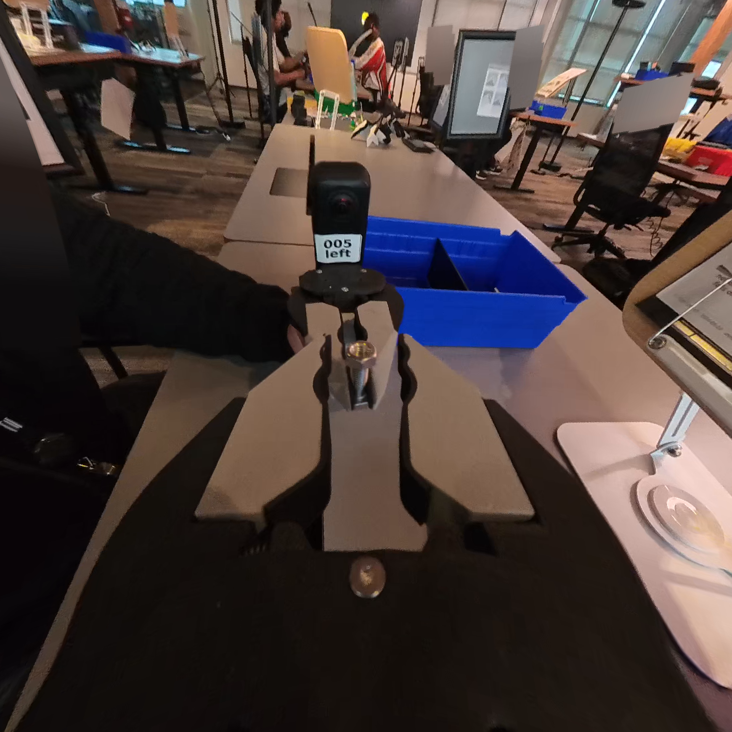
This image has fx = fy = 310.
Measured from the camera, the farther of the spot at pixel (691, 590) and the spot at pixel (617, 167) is the spot at pixel (617, 167).
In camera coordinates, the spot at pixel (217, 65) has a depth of 15.8 ft.
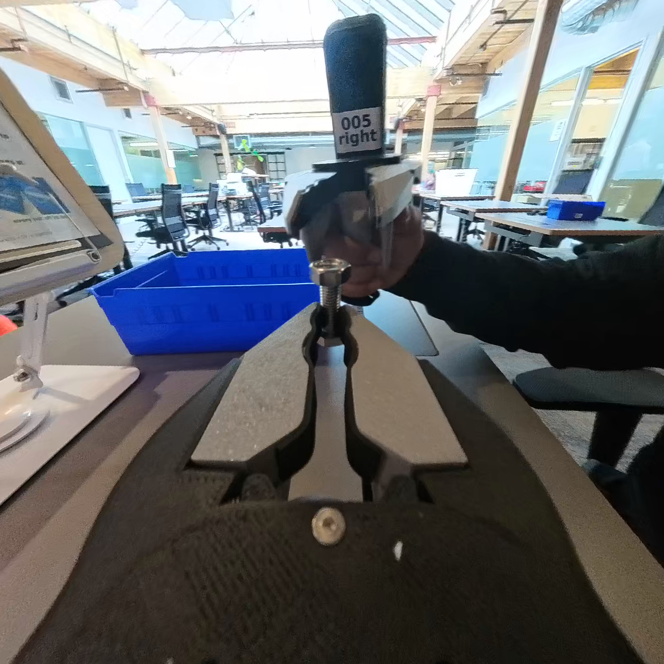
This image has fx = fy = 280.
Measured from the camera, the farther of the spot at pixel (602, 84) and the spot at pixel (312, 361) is the spot at pixel (602, 84).
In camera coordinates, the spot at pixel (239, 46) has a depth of 15.5 ft.
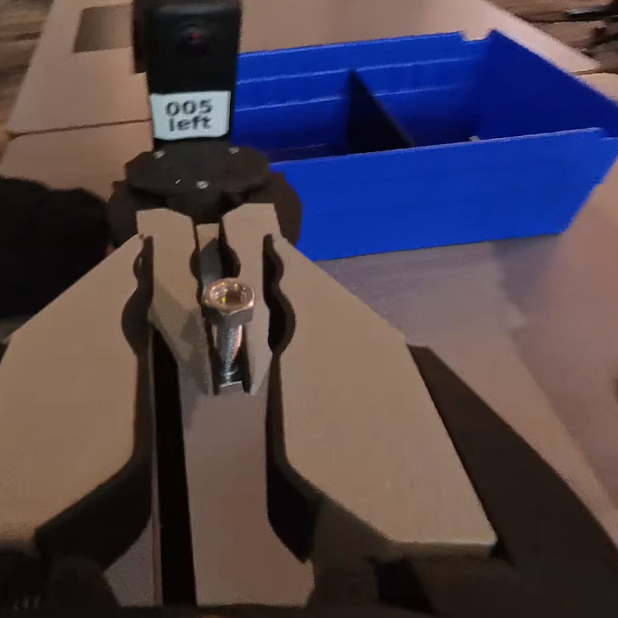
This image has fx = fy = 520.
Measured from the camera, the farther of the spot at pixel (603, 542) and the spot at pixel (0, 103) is the spot at pixel (0, 103).
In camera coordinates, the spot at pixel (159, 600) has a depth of 0.8 ft.
